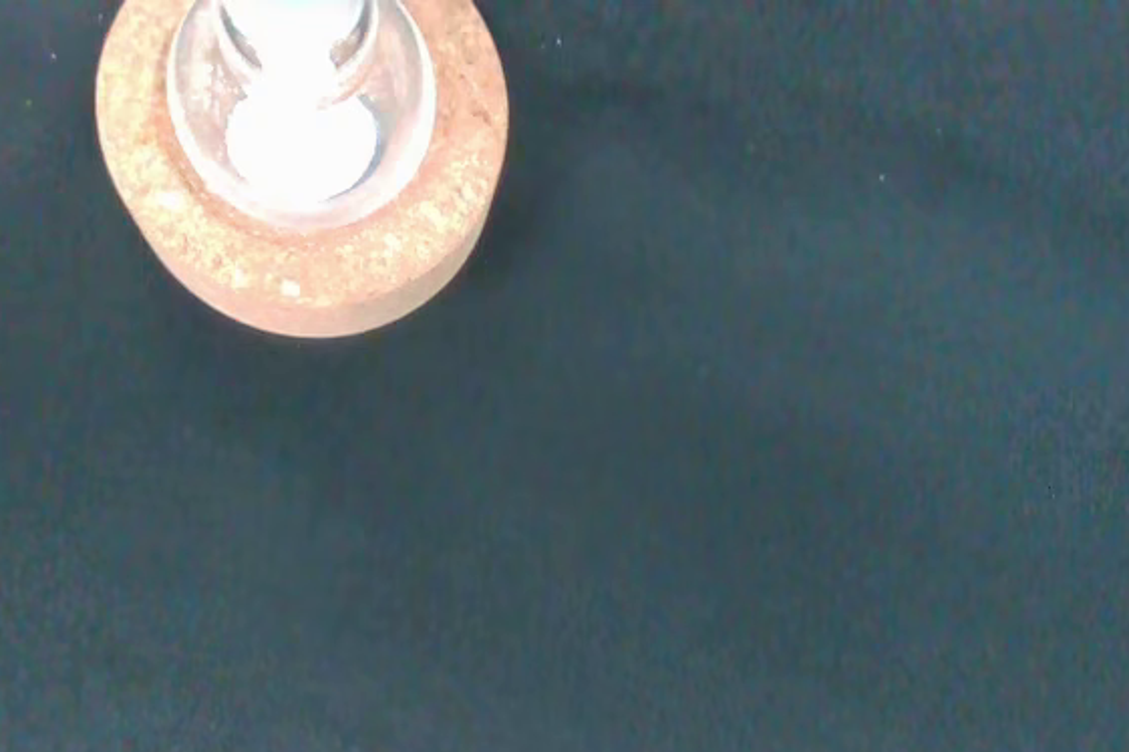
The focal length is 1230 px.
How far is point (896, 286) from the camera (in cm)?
27.6
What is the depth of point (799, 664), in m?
0.264
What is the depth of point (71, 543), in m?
0.250
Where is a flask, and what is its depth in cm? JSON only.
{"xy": [306, 91], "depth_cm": 21.4}
